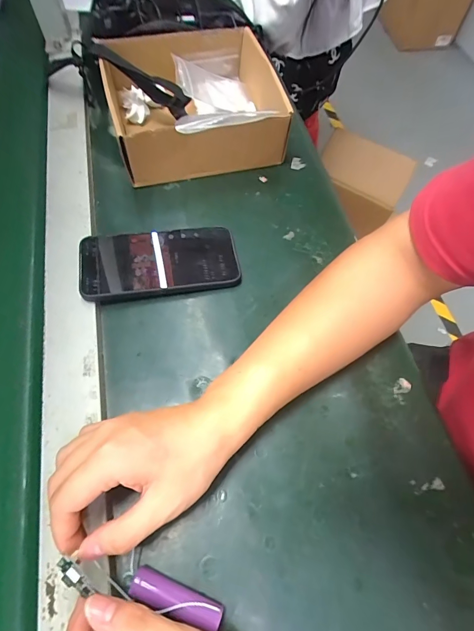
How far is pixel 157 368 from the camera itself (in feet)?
1.13

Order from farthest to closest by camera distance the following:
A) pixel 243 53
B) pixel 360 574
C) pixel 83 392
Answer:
pixel 243 53 → pixel 83 392 → pixel 360 574

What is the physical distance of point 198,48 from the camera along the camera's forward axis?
19.31 inches

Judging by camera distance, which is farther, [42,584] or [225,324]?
[225,324]

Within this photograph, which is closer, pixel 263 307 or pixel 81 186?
pixel 263 307

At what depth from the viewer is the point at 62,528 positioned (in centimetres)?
22.9

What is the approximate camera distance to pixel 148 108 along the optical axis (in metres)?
0.48

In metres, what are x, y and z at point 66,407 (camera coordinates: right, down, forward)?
(-0.148, 0.080, 0.313)

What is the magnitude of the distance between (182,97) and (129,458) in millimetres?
413

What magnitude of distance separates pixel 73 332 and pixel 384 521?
0.32 m

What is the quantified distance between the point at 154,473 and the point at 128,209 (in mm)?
307

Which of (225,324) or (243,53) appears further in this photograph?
(243,53)

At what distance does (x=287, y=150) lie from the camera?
468 millimetres

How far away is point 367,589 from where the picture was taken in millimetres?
270

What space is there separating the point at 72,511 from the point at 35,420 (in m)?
0.12

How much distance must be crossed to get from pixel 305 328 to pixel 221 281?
0.12 m

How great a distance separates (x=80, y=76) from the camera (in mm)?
495

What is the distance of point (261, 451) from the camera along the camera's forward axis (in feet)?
1.02

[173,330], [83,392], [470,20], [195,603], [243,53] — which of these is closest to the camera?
[195,603]

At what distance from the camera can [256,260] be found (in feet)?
1.32

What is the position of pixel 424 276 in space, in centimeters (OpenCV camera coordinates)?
(17.0, -3.6, 32.6)

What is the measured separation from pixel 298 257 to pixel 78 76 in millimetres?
404

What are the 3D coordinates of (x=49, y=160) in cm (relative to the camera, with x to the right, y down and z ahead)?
(-23.3, -19.3, 44.7)
